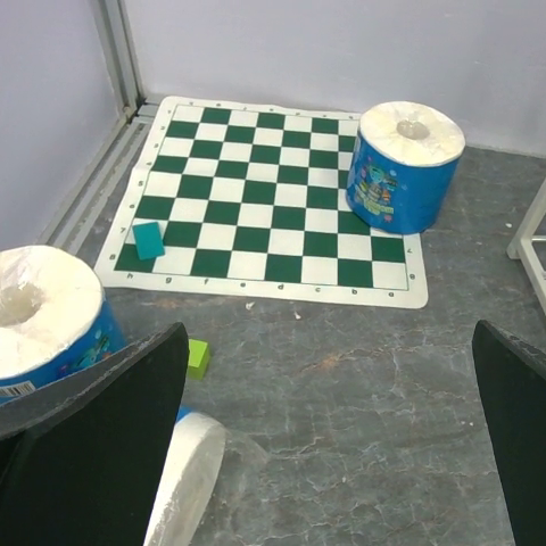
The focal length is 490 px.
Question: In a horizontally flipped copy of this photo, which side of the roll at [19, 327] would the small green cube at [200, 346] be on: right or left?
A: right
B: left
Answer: B

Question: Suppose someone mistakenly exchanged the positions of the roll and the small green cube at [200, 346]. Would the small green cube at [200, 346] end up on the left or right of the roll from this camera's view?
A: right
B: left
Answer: B

